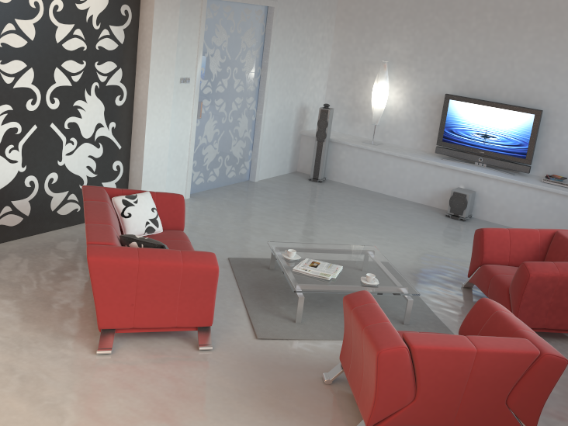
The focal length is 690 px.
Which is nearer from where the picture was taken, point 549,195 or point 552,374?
point 552,374

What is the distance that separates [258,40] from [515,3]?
140 inches

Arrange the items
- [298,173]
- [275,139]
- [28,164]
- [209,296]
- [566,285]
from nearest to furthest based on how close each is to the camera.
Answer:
[209,296]
[566,285]
[28,164]
[275,139]
[298,173]

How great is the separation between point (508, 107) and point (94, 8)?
560cm

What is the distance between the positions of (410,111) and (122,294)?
663 cm

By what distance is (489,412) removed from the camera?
4.15 metres

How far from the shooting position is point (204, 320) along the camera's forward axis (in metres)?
5.09

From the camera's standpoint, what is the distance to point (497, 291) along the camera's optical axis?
605cm

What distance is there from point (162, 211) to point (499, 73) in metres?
5.58

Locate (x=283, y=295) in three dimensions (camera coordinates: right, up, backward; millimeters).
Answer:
(-3, -728, -6148)

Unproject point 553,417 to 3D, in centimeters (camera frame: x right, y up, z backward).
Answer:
(183, -139, -473)

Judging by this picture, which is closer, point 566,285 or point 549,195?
point 566,285

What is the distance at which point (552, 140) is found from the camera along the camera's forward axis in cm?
931

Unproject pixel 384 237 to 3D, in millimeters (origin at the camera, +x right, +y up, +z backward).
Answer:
(1191, -283, -8159)

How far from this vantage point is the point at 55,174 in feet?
22.6

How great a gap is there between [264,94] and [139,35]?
262 cm

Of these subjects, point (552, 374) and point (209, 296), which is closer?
point (552, 374)

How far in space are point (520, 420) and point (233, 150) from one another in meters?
6.04

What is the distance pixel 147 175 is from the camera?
7713 mm

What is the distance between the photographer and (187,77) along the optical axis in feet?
26.7

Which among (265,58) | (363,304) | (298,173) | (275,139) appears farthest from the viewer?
(298,173)

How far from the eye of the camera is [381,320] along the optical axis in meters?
4.21

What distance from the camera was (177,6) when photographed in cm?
741
